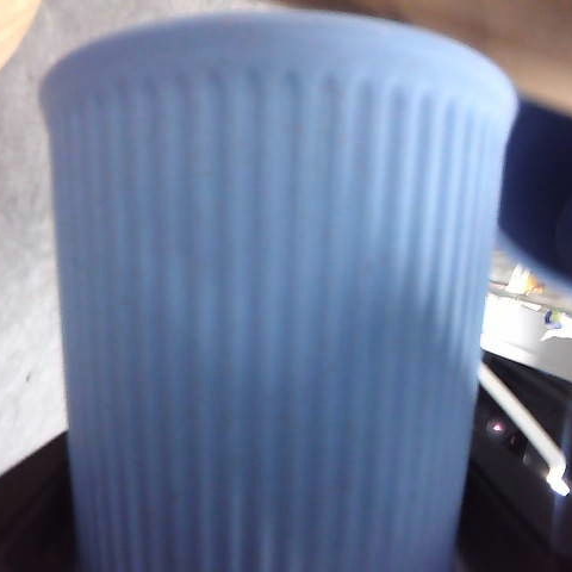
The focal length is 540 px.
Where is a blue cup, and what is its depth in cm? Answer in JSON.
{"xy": [277, 179], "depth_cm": 5.8}
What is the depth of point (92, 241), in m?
0.065
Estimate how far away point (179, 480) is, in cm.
6.4
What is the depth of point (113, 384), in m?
0.066
